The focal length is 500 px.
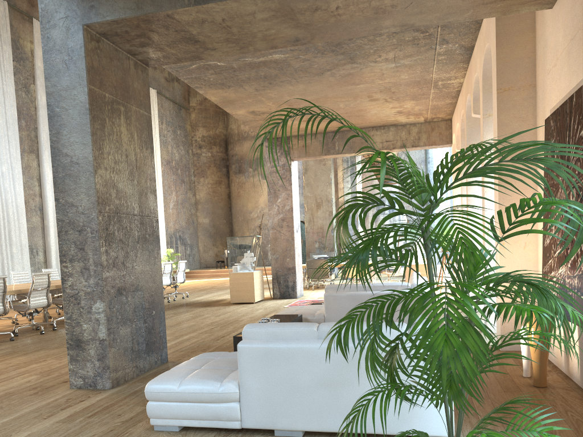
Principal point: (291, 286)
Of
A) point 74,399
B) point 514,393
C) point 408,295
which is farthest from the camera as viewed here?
point 74,399

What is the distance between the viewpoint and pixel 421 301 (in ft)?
5.73

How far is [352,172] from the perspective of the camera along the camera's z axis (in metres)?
19.4

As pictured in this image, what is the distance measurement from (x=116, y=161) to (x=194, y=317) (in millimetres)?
5042

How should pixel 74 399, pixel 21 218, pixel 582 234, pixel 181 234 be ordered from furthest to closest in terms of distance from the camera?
pixel 181 234, pixel 21 218, pixel 74 399, pixel 582 234

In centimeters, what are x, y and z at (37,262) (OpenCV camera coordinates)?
(-788, -73, 1555)

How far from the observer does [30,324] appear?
27.6ft

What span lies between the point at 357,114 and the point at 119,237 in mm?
6788

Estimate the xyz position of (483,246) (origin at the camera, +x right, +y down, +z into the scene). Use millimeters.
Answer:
(666, -137, 1734)

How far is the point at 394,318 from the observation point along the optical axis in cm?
627

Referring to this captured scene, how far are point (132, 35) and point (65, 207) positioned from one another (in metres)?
1.71

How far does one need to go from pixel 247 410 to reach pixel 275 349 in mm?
461

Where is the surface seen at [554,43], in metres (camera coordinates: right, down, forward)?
(2.35, -2.17, 4.48)

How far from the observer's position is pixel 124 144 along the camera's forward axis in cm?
496

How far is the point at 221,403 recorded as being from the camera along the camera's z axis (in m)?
3.35

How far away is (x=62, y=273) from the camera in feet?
15.3

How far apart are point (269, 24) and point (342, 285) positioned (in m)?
3.21

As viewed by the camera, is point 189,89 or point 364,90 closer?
point 364,90

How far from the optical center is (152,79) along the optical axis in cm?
2288

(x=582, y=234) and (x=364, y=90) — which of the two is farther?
(x=364, y=90)

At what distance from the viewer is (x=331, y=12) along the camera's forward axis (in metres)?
4.36

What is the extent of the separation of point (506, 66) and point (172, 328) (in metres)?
6.00
